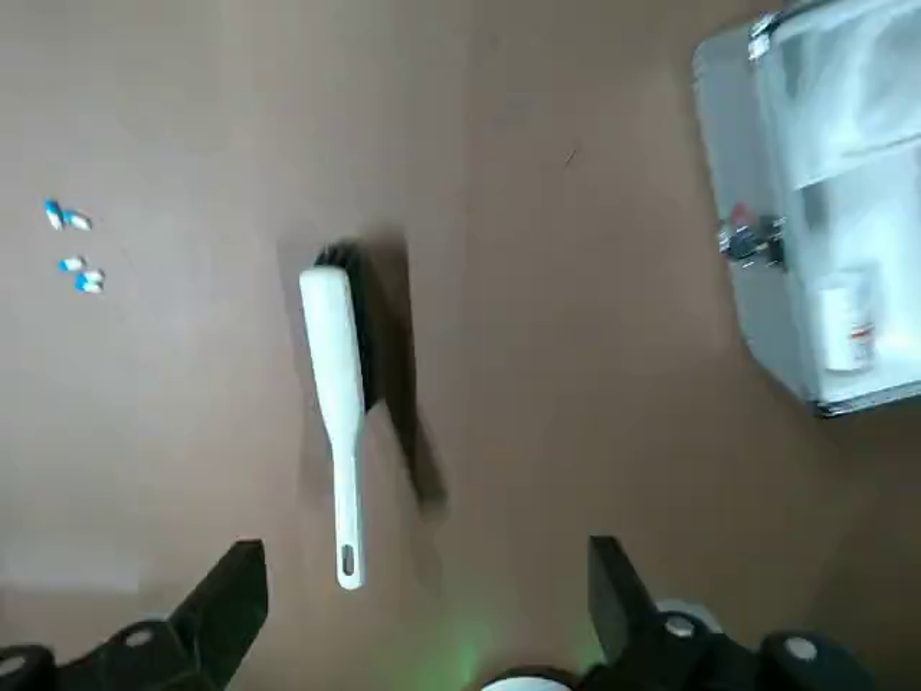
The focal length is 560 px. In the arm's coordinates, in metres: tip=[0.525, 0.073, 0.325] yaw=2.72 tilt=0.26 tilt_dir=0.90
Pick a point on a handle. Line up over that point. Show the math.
Handle: pixel (350, 546)
Spot straight below the gripper: (478, 271)
Gap right in the picture: about -0.104 m
Gap up in the picture: about -0.215 m
Picture right, in the arm's axes = (cos(yaw), sin(yaw)) = (cos(2.72), sin(2.72)) = (-0.912, 0.409)
Picture up, in the arm's axes = (-sin(yaw), cos(yaw)) = (-0.409, -0.912)
Move = gap right * picture right + gap up * picture up = -0.104 * (-0.912, 0.409) + (-0.215) * (-0.409, -0.912) = (0.183, 0.154) m
Goal = tip + move = (0.525, 0.073) + (0.183, 0.154) = (0.708, 0.227) m
Length of the move = sqrt(0.183^2 + 0.154^2) = 0.239 m
Already lined up (within 0.02 m)? 0.239 >= 0.02, so no
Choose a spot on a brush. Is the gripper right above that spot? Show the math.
Brush: pixel (331, 284)
Spot straight below the gripper: (478, 271)
Gap right in the picture: about -0.109 m
Gap up in the picture: about 0.001 m
Picture right, in the arm's axes = (cos(yaw), sin(yaw)) = (cos(2.72), sin(2.72)) = (-0.912, 0.409)
Picture up, in the arm's axes = (-sin(yaw), cos(yaw)) = (-0.409, -0.912)
Move = gap right * picture right + gap up * picture up = -0.109 * (-0.912, 0.409) + 0.001 * (-0.409, -0.912) = (0.099, -0.045) m
Goal = tip + move = (0.525, 0.073) + (0.099, -0.045) = (0.624, 0.028) m
Length of the move = sqrt(0.099^2 + (-0.045)^2) = 0.109 m
Lined up (within 0.02 m)? 0.109 >= 0.02, so no
